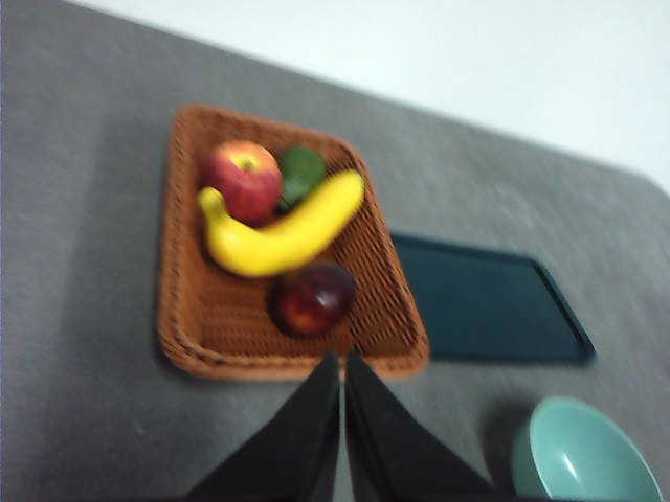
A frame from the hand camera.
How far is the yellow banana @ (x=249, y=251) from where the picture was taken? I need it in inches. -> 14.2 inches
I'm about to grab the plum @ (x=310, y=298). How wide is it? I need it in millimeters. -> 69 millimeters
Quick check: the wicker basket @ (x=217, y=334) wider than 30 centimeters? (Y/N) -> N
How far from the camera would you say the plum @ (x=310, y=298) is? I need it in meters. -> 0.346 meters
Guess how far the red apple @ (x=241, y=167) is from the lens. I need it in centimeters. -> 39.4 centimeters
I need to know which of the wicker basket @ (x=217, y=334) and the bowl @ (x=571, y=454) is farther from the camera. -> the bowl
